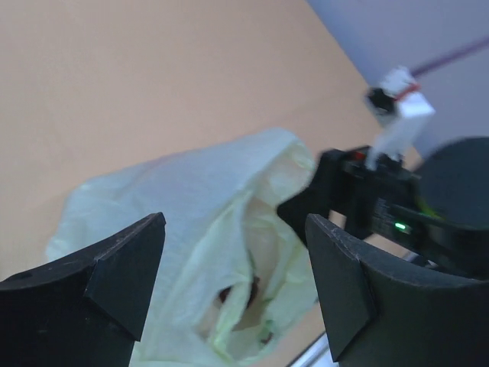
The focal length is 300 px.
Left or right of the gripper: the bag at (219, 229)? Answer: left
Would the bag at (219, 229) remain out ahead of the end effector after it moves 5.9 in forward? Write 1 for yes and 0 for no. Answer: 0
